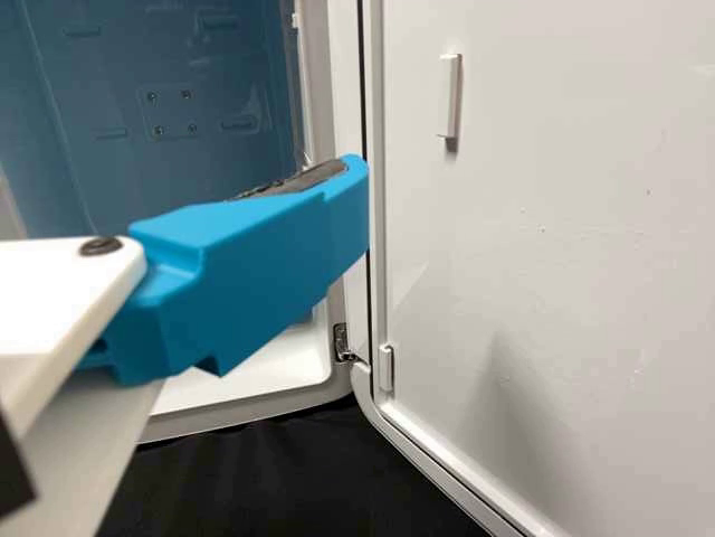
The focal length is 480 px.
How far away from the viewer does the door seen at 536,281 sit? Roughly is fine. Around 21 cm.
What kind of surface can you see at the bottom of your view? Black fabric
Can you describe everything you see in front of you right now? A white cabinet with a blue interior stands open, with its white door swung out on the right and a metal hinge visible near the bottom. My blue gripper finger, with a dark pad and a white mount, reaches in from the left in front of the opening. Black fabric is visible below the cabinet.
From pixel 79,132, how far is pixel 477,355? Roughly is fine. Around 39 cm.
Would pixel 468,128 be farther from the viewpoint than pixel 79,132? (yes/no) No.
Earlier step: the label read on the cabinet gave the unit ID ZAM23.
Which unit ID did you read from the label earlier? ZAM23
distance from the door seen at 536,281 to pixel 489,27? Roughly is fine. Around 10 cm.
